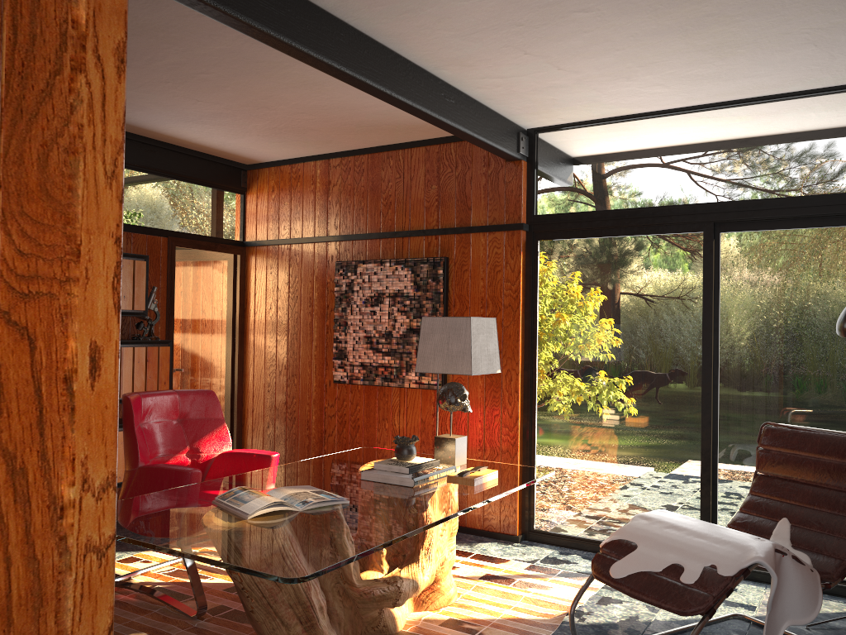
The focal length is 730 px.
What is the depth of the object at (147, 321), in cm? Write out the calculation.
Endpoints: (153, 286), (150, 339)
Physical span ~ 34.9 cm
Apparent span = sqrt((153 - 150)**2 + (339 - 286)**2) = 53 px
Distance from the camera = focal length * physical span / apparent span = 730 * 34.9 / 53 = 480.7 cm
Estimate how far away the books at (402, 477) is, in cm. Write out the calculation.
Endpoints: (361, 479), (454, 473)
Physical span ~ 42.5 cm
Apparent span = sqrt((454 - 361)**2 + (479 - 473)**2) = 93 px
Distance from the camera = focal length * physical span / apparent span = 730 * 42.5 / 93 = 333.6 cm
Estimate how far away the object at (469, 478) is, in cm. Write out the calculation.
Endpoints: (447, 476), (497, 479)
Physical span ~ 22.5 cm
Apparent span = sqrt((497 - 447)**2 + (479 - 476)**2) = 50 px
Distance from the camera = focal length * physical span / apparent span = 730 * 22.5 / 50 = 328.5 cm
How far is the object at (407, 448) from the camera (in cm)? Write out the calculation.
Endpoints: (405, 436), (405, 461)
Physical span ~ 11.4 cm
Apparent span = 461 - 436 = 25 px
Distance from the camera = focal length * physical span / apparent span = 730 * 11.4 / 25 = 332.9 cm
